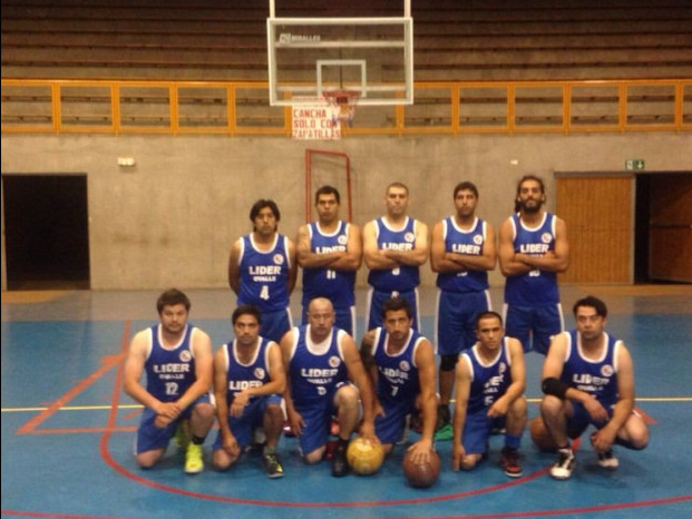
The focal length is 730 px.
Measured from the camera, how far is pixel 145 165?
14085mm

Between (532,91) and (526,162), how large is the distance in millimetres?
1683

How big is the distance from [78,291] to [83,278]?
216 centimetres

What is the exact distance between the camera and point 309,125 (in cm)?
1281

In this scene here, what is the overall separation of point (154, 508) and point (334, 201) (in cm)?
261

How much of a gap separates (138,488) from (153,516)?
1.57ft

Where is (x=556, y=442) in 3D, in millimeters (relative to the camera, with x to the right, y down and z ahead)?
(1405, 1223, 4794)

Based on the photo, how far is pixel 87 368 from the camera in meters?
7.82

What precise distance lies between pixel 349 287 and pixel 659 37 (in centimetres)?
1243

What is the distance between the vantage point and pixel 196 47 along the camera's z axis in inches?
604

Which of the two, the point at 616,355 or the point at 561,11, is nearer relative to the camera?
the point at 616,355

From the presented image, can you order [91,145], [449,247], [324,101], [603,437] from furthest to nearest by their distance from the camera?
[91,145], [324,101], [449,247], [603,437]

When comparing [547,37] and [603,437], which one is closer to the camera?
[603,437]

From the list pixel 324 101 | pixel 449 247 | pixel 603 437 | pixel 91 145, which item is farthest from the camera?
pixel 91 145

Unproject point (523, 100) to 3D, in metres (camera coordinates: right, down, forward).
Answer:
(3.65, -3.27, 14.83)

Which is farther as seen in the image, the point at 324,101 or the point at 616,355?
the point at 324,101

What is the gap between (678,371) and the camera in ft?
24.0

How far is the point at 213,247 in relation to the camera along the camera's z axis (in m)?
14.3

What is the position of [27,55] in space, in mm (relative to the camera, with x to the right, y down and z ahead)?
(-6609, -4245, 15330)

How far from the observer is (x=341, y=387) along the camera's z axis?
5.02 metres

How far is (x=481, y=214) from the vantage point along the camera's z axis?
14.2 m

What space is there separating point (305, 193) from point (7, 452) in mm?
9334

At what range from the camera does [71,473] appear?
4.86 m
